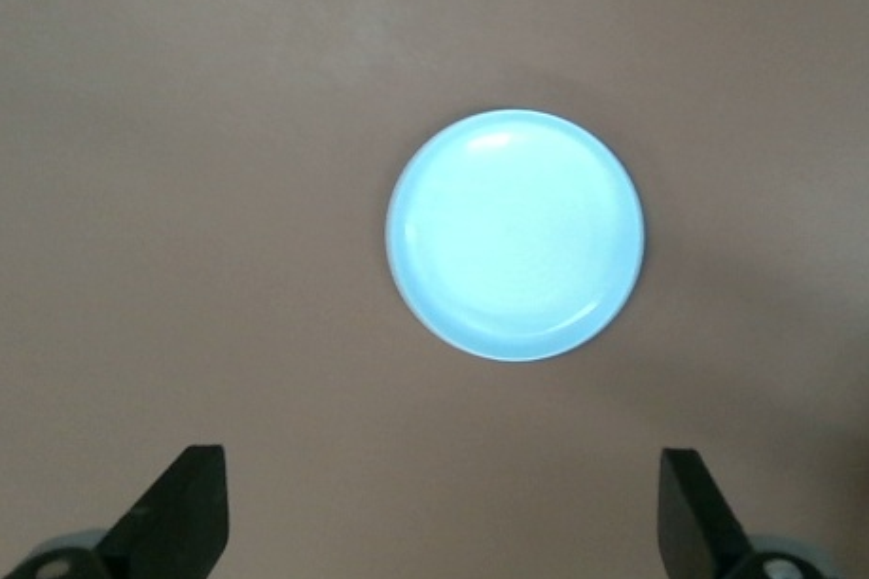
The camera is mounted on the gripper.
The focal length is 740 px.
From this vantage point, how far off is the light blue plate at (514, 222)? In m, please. 0.549
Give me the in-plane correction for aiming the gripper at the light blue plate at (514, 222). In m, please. 0.028 right, then 0.021 up
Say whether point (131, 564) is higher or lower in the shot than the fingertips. lower
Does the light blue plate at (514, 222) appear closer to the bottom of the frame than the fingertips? no
